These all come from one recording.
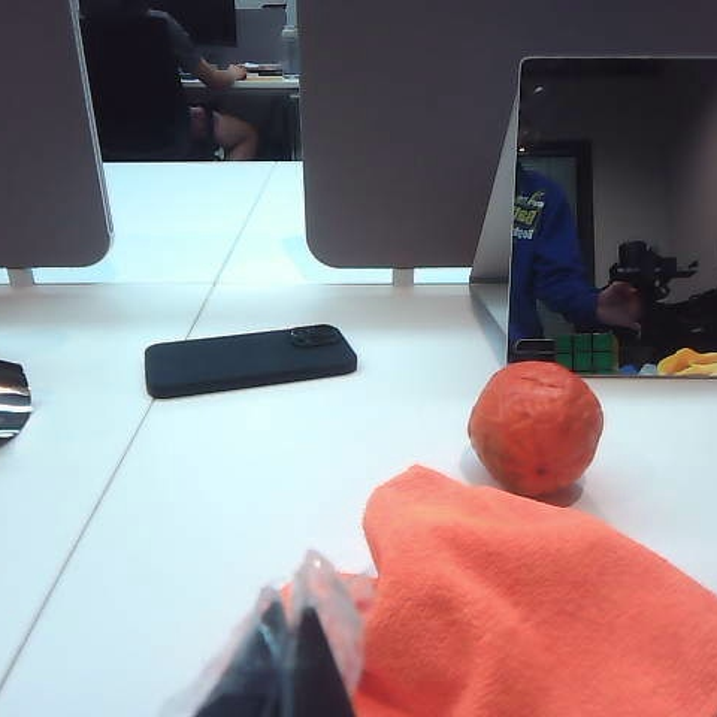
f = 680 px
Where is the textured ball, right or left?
right
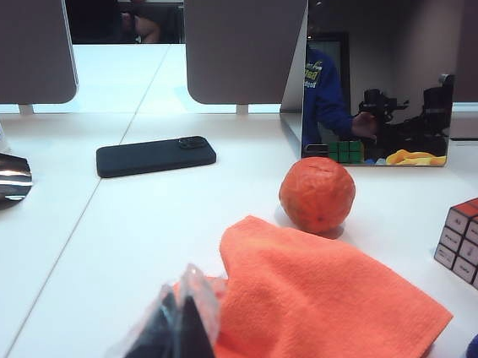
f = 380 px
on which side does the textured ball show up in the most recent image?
right
